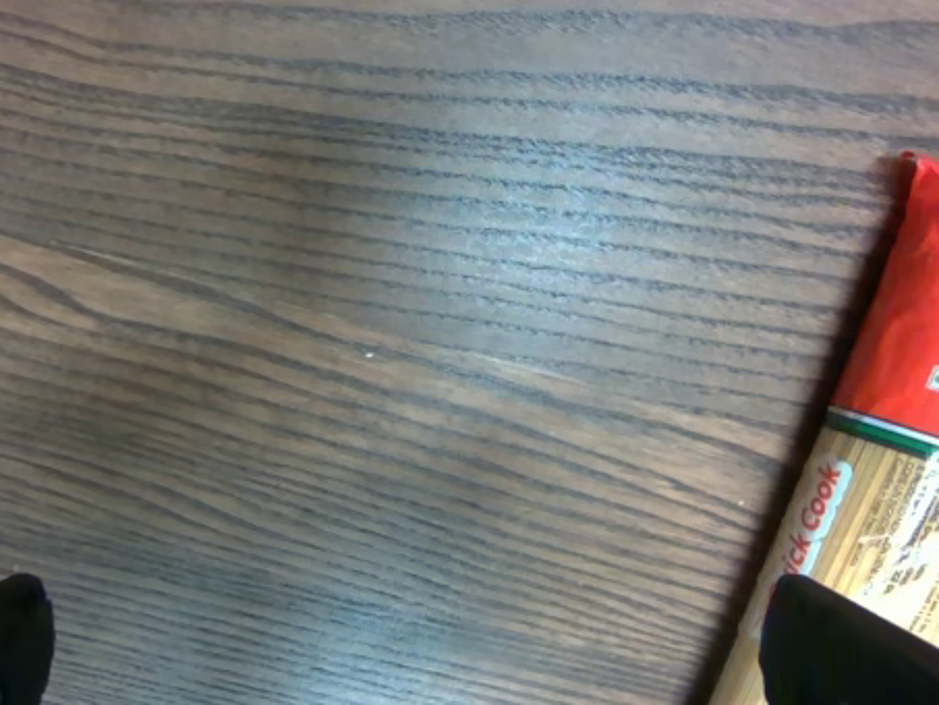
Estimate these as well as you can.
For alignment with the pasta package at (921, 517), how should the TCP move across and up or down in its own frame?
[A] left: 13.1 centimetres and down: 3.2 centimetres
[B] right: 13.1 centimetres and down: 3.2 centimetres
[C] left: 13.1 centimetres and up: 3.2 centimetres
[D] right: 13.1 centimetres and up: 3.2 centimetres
B
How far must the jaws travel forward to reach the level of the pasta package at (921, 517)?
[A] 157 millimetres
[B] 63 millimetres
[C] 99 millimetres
B
